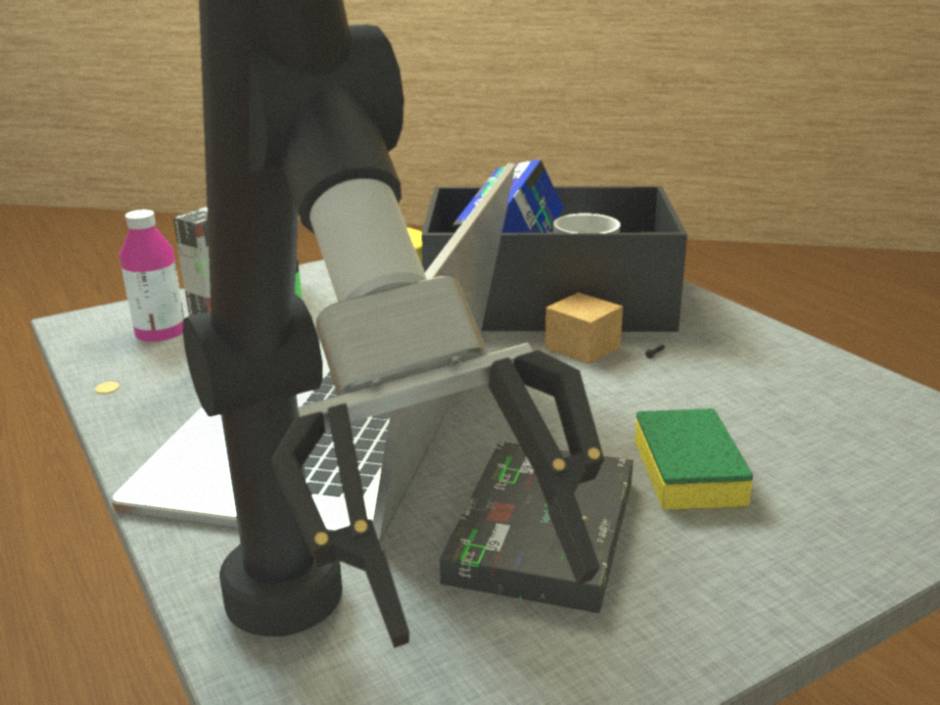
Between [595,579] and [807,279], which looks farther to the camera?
[807,279]

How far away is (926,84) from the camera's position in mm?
3260

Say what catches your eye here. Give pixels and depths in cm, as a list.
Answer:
- box (524, 536): 69.9 cm
- sponge (692, 459): 77.9 cm

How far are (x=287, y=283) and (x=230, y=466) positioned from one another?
0.15 meters

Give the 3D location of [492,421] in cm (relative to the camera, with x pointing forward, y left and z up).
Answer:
(90.5, -2.2, -6.8)

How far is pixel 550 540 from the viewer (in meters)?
0.69

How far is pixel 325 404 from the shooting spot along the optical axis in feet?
1.22

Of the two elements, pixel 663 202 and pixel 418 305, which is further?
pixel 663 202

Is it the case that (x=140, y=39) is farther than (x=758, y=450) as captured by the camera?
Yes

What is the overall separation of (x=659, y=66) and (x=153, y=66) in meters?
2.06

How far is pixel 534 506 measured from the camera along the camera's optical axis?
0.73 meters

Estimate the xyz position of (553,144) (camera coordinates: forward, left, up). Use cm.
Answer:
(362.6, -32.9, 81.7)

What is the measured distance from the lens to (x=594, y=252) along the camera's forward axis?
104.9cm

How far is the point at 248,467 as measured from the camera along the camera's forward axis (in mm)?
599

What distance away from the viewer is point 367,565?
34.0 centimetres

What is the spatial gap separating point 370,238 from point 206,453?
502mm

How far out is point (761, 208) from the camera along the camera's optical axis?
3565 millimetres

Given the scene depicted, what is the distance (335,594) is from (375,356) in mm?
334
